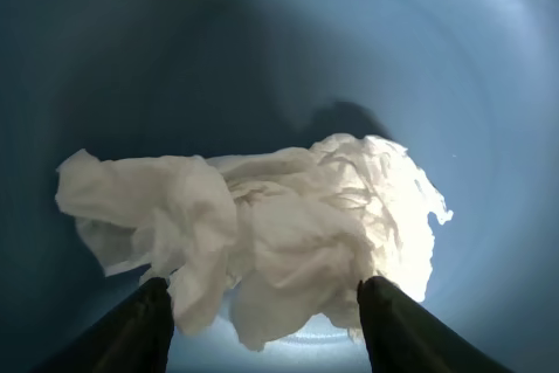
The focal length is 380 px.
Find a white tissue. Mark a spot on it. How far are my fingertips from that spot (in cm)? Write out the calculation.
Where the fingertips would meet: pixel (259, 297), depth ≈ 9.5 cm
White tissue: pixel (292, 221), depth ≈ 9.6 cm
Ahead = object depth - fingertip depth = 9.6 - 9.5 = 0.1 cm
Right of the fingertips ≈ 0.8 cm
Down from the fingertips ≈ -1.9 cm
Straight-line distance = √(ahead² + right² + down²) = √(0.1² + 0.8² + (-1.9)²) = 2.1 cm
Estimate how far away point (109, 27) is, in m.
0.101
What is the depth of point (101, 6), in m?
0.099
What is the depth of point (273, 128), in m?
0.117
